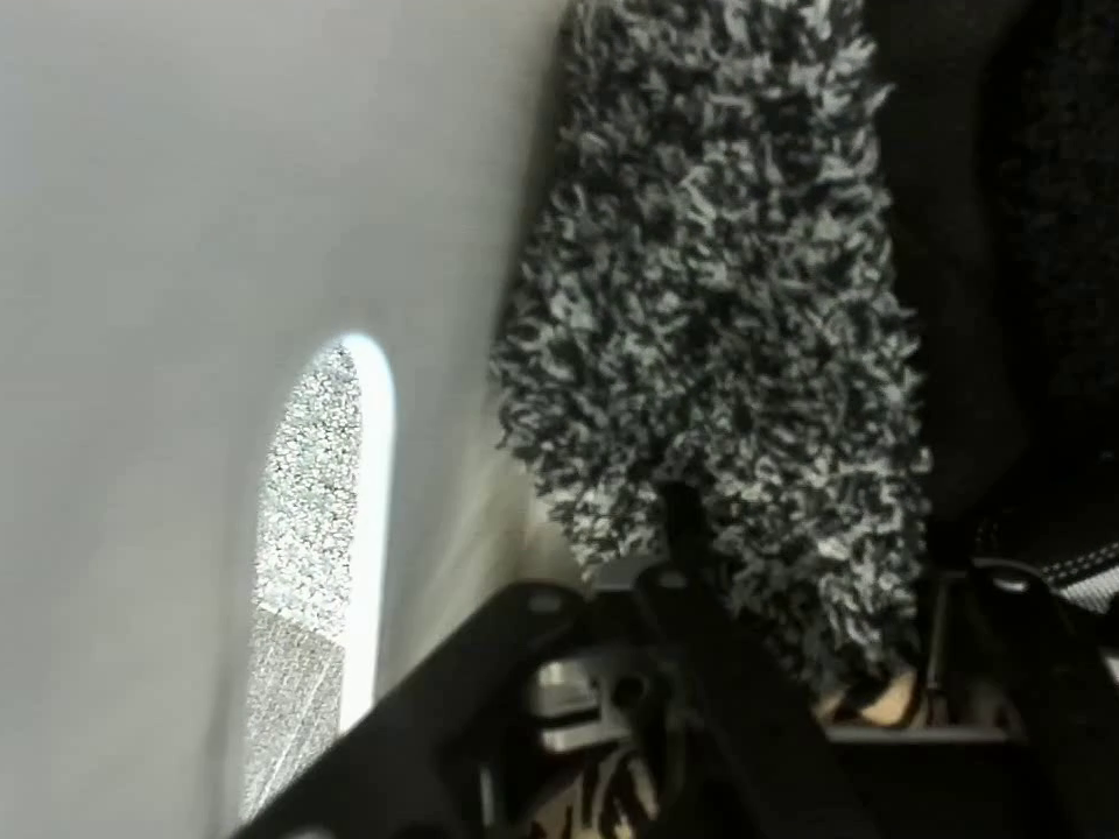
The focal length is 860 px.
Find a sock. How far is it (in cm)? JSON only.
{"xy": [723, 256], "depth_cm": 12.8}
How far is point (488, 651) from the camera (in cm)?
10.7
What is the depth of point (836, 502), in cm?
13.2
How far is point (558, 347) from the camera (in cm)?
13.6
